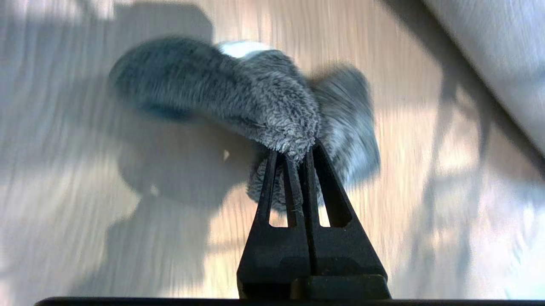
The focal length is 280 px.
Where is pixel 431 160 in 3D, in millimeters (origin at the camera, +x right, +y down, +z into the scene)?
(186, 4, 328)

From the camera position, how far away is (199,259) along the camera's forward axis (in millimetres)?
237

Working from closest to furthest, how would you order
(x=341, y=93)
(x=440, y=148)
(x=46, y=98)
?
(x=46, y=98) → (x=341, y=93) → (x=440, y=148)

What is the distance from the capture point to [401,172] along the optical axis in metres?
0.314

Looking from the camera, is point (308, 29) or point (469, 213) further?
point (469, 213)

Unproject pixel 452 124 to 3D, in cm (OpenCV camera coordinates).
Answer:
(20.8, -3.7, 32.4)

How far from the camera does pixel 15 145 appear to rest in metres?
0.163

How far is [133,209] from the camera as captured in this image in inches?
7.96

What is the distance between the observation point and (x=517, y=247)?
0.463 metres

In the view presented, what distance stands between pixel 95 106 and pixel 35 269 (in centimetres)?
12.0

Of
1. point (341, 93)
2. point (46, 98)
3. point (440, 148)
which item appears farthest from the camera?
point (440, 148)

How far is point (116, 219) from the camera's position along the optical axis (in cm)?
20.0

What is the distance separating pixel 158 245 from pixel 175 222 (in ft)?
0.078

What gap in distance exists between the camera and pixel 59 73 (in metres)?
0.161

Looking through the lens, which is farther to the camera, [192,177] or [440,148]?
[440,148]

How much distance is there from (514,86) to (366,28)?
16.6 cm

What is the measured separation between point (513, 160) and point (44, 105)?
52.8 cm

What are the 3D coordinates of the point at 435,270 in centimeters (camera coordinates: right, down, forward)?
(22.8, 16.2, 39.2)

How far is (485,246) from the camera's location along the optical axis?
42.4 cm

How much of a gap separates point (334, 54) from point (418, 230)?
254 mm

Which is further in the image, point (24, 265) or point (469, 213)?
point (469, 213)

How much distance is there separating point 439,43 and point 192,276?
32.5 centimetres

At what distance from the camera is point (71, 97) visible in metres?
0.167
